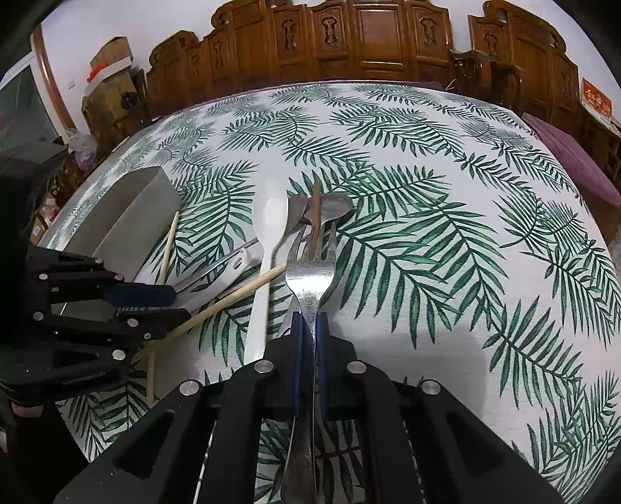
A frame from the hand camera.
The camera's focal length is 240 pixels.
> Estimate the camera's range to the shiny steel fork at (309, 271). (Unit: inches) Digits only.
5.4
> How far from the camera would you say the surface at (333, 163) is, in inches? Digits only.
9.6
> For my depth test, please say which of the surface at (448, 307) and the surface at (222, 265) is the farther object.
surface at (222, 265)
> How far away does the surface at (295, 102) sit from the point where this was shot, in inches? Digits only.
16.1
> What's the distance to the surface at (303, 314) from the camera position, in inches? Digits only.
4.9
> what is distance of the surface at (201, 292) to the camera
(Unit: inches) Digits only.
6.7
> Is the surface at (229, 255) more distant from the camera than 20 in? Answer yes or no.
no
